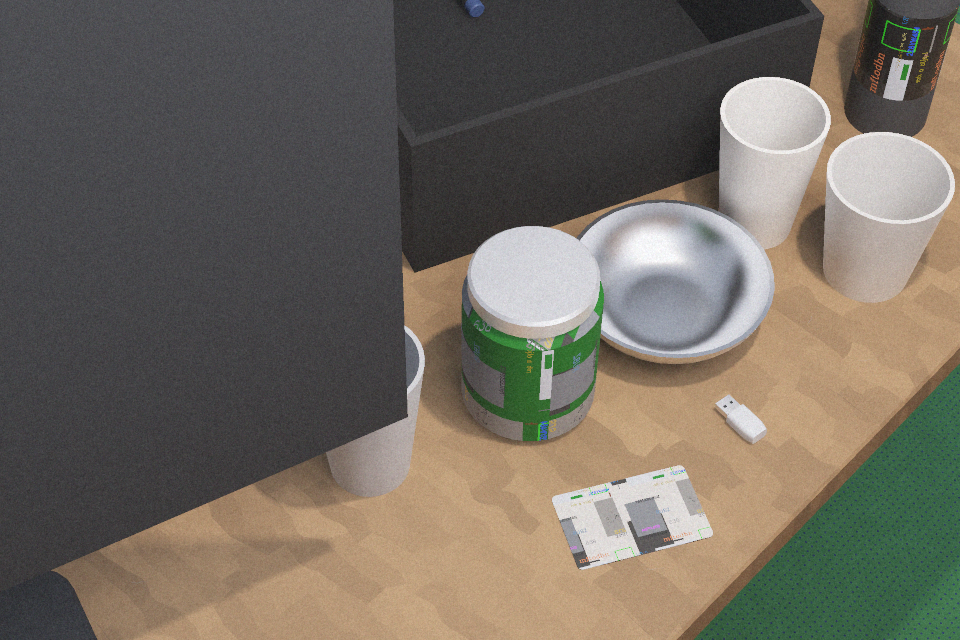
Estimate depth: the card near 631,517.
107.0 centimeters.
depth from camera for the cup near 764,174
114.1 centimeters.
How far is the cup near 764,174 located from the plug near 741,419?
16.1 centimeters.
Estimate the camera's range to the plug near 741,419.
110.5 centimeters.
Is the surface at 779,450 more than 200 centimeters from where the picture was taken?
No.
What is the distance between the card near 631,517 and the bowl near 678,280, measured point to point?
19.0 centimeters.
How far is the bowl near 678,280 from where the picture was taken?
118.5 centimeters.
